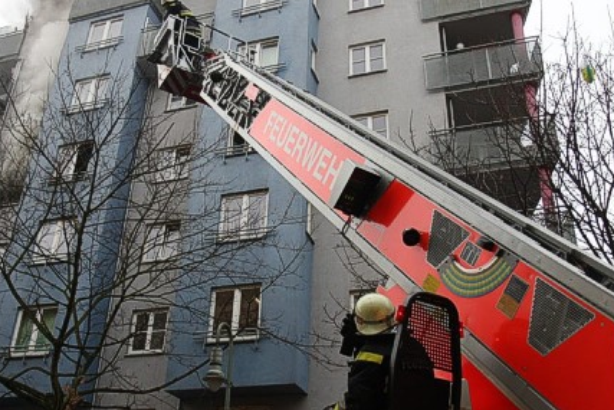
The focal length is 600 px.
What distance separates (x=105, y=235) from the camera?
15.4 m

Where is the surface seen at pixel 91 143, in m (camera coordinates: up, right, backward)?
(1.35, -4.71, -13.02)

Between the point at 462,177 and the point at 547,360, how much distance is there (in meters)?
8.70

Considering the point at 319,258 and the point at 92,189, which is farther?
the point at 319,258

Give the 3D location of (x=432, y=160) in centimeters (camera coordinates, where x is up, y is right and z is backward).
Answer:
(102, 287, -1370)

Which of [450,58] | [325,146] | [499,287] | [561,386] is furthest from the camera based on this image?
[450,58]

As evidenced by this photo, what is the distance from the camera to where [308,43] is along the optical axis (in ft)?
61.6

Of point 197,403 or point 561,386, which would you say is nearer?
point 561,386

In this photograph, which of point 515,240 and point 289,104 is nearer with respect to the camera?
point 515,240

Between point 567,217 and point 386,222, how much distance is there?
224 inches

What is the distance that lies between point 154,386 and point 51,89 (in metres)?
11.8

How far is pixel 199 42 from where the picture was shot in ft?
30.4

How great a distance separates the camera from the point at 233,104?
7.67 m

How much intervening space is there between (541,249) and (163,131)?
17.3 meters

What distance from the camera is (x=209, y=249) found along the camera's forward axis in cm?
1441

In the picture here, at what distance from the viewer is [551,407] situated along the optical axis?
9.53 feet

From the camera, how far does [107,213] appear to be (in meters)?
15.6

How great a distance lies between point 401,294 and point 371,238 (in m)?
0.55

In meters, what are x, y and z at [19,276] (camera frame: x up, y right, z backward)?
(-1.93, -7.71, -15.88)

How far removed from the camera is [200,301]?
14.8m

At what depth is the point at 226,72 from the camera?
8.19 meters

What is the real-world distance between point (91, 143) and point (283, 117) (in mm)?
8045

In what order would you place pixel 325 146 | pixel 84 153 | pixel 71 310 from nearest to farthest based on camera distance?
1. pixel 325 146
2. pixel 71 310
3. pixel 84 153
